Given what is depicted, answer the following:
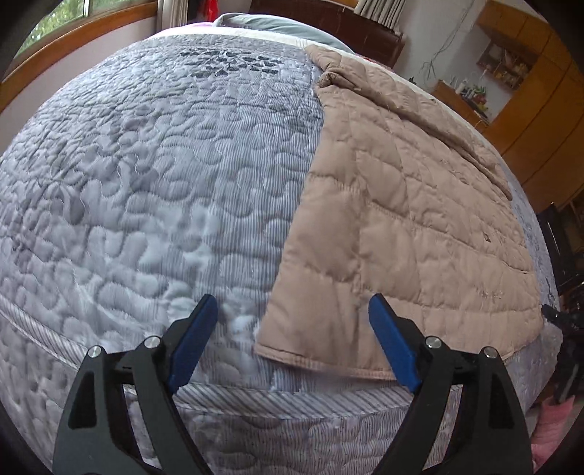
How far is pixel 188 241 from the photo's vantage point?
136 mm

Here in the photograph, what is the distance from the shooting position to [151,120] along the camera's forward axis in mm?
185

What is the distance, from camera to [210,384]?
9.9 cm

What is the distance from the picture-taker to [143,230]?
5.15 inches

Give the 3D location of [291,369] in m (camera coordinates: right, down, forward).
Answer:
(-0.001, 0.075, 0.114)

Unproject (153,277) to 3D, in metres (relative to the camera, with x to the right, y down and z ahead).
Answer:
(-0.087, 0.024, 0.119)

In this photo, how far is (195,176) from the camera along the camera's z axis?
0.162 m

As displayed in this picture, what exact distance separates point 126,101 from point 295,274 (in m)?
0.315

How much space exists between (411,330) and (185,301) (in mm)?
121

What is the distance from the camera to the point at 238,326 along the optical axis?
12.1 cm

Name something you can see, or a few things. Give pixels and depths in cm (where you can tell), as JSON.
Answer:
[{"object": "tan quilted coat", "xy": [401, 219]}, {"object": "bed", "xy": [145, 182], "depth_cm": 14.8}]

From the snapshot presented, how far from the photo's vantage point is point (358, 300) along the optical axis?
136mm

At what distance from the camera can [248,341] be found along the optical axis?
0.117 metres

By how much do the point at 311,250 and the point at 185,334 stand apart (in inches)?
3.49

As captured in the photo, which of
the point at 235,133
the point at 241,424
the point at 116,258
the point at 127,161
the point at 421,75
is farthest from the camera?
the point at 421,75

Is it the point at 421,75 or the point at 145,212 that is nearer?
the point at 145,212

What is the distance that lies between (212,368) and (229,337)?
0.021m

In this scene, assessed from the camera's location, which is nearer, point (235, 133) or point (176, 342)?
point (176, 342)
